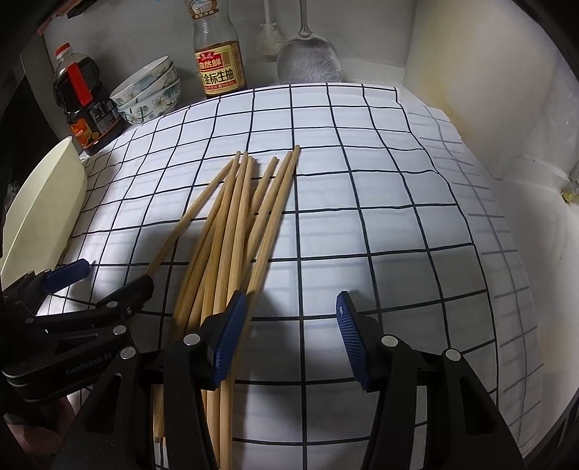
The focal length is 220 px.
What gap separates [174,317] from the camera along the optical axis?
0.417 feet

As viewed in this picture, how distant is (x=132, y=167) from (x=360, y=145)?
273 mm

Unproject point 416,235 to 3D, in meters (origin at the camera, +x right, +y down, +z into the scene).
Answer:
(0.093, -0.008, 0.146)

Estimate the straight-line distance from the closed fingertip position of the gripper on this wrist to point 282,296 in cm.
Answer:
1.0

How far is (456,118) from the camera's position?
0.205 metres

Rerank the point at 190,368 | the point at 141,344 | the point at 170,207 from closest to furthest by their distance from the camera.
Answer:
the point at 190,368 → the point at 141,344 → the point at 170,207

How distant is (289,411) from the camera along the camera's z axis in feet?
0.325

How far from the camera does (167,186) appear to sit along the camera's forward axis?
0.192m

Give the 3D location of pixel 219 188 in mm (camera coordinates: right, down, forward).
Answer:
(-61, -50, 182)

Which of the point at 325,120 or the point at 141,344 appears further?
the point at 325,120

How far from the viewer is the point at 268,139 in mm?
212

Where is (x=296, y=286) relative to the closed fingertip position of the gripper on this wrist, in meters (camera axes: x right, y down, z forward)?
(0.002, -0.012, 0.008)

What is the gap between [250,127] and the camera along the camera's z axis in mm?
225

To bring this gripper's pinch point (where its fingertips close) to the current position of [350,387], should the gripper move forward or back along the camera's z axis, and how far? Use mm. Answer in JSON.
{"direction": "back", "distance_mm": 25}

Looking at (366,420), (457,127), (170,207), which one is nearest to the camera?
(366,420)

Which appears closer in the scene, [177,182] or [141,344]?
[141,344]

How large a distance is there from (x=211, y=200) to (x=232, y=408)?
15.6 cm

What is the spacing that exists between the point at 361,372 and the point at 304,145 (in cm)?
19.8

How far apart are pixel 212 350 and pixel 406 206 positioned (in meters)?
0.164

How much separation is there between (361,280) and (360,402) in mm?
76

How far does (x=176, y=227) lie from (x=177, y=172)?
0.245 feet

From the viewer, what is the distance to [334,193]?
170 millimetres

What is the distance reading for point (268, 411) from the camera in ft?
0.326

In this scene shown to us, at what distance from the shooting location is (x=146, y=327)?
126 mm

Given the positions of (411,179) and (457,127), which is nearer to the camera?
(411,179)

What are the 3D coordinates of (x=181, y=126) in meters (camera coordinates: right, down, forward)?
(-0.142, -0.156, 0.234)

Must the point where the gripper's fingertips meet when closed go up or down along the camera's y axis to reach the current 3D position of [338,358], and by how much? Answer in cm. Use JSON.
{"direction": "down", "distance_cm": 2.7}
